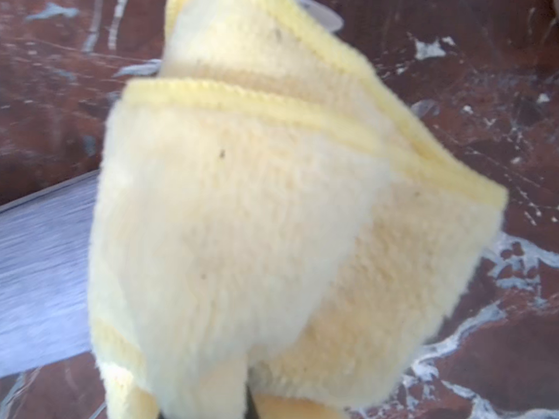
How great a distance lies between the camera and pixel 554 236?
195 mm

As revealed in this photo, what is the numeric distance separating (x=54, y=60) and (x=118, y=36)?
1.17 inches

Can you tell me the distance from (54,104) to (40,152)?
2.2cm

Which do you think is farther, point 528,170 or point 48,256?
point 528,170

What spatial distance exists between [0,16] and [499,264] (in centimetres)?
24.4

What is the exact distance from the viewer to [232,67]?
75 mm

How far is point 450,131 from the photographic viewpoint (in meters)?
0.17

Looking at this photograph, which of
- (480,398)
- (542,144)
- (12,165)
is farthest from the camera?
(480,398)

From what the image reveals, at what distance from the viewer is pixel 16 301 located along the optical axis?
122mm

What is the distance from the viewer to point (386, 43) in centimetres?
15.5

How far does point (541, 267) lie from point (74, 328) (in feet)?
0.68

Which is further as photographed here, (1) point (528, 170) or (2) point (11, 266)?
(1) point (528, 170)

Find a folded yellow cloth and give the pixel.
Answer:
[259, 235]

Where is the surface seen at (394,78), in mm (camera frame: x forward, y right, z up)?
(160, 46, 52)

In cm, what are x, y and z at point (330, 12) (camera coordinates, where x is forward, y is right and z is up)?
(14.7, 2.0, 7.5)

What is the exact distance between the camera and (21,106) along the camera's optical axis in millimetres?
137

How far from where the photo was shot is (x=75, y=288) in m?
0.12

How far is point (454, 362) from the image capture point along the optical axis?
0.685 ft
